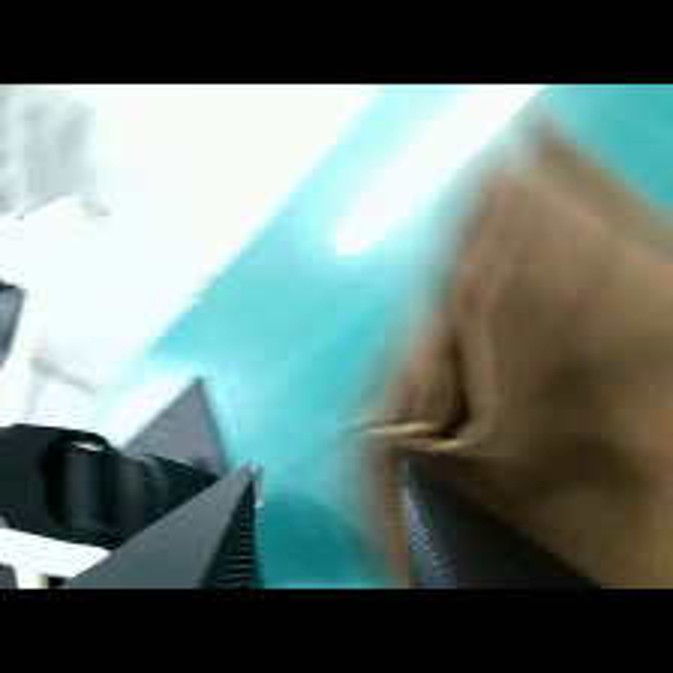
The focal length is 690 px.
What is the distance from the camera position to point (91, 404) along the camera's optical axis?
0.800 meters

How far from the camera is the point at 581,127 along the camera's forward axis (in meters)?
0.445

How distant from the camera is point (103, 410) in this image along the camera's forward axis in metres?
0.777

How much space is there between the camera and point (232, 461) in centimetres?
59.7

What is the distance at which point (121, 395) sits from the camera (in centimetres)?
76.0

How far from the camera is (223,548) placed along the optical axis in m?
0.133

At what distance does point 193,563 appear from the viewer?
0.381ft

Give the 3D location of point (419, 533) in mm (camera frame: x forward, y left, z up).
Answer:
(144, -27, -33)

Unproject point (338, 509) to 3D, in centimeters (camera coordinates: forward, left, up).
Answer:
(50.0, -3.3, -9.8)

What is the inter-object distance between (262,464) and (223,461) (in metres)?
0.051

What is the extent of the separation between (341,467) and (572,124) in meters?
0.280

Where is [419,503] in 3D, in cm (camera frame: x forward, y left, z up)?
(14.2, -2.6, -2.7)

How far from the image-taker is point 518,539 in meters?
0.120

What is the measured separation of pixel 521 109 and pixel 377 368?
209 millimetres

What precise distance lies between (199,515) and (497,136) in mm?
448

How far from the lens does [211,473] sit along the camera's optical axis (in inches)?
23.98

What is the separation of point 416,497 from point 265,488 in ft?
1.379
